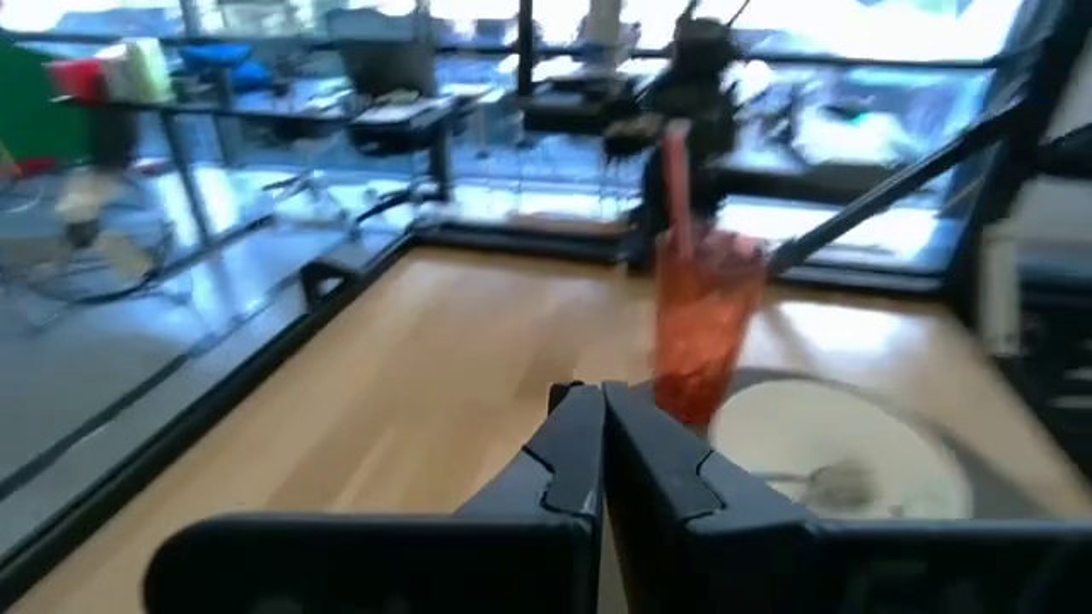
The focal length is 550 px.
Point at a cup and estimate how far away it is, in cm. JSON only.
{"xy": [710, 280], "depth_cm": 42.9}
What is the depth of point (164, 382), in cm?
201.5
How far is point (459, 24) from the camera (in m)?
3.158
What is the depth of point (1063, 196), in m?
0.620
